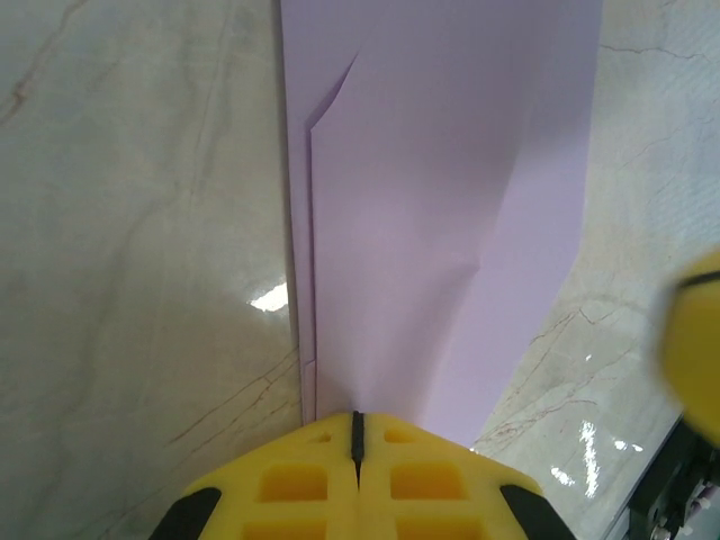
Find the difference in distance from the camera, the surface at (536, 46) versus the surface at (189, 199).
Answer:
3.9cm.
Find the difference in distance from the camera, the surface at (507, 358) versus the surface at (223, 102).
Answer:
6.7cm.
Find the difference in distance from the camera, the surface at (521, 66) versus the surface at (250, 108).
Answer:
3.5cm.
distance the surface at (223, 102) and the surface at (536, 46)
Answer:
7.8cm.
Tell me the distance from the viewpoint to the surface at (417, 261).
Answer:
9.4cm.
